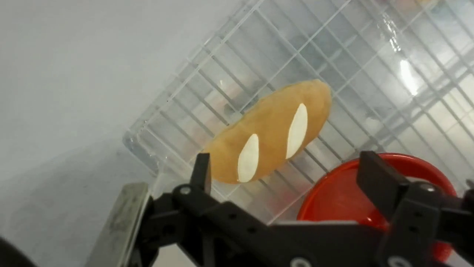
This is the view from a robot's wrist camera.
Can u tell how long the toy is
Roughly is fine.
roughly 14 cm
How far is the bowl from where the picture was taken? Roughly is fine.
roughly 30 cm
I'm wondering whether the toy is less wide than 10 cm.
yes
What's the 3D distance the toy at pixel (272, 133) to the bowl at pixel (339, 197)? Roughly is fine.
roughly 12 cm
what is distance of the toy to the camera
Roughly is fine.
roughly 24 cm
